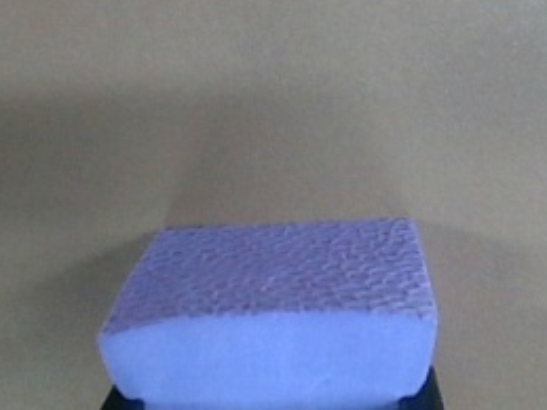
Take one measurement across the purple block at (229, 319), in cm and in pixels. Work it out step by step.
Real size ≈ 5.7 cm
Opposite edges: (105, 324), (435, 311)
Size in the image = √((435 - 105)² + (324 - 311)²) = 330 px
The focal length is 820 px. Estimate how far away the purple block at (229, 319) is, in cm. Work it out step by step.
Depth = focal length × real size / size in the image = 820 × 5.7 / 330 = 14.2 cm
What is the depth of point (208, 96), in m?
0.19
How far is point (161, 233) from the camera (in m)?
0.19
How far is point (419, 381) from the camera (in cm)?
13.9
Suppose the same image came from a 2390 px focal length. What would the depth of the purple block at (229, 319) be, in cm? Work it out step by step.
Depth = focal length × real size / size in the image = 2390 × 5.7 / 330 = 41.3 cm
